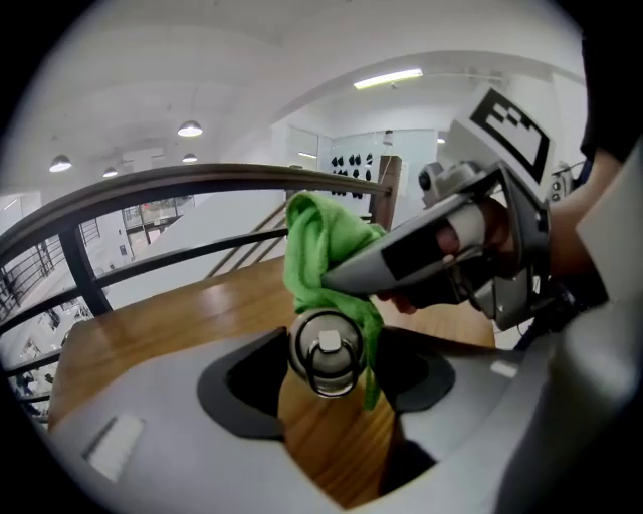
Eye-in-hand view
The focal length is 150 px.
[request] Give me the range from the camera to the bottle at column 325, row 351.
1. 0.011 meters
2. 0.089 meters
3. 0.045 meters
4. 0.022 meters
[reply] 2
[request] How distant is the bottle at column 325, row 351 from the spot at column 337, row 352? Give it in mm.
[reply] 8 millimeters
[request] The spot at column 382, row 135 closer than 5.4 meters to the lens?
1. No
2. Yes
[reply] 2
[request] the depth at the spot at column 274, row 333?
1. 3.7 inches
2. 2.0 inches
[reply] 1
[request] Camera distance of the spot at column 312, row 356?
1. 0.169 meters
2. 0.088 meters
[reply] 2
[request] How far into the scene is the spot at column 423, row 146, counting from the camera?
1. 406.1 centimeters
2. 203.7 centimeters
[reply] 2
